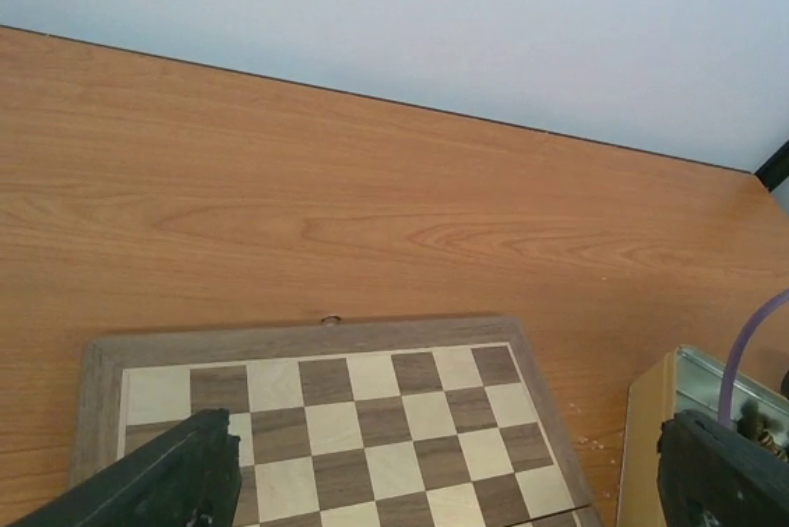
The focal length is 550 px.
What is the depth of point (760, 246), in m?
0.692
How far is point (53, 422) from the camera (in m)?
0.289
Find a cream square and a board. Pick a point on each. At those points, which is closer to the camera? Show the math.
Cream square: at (286, 487), depth ≈ 28.8 cm
Board: at (405, 448), depth ≈ 32.6 cm
Compare the depths: 28.8 < 32.6
Closer: cream square
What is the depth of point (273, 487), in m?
0.285
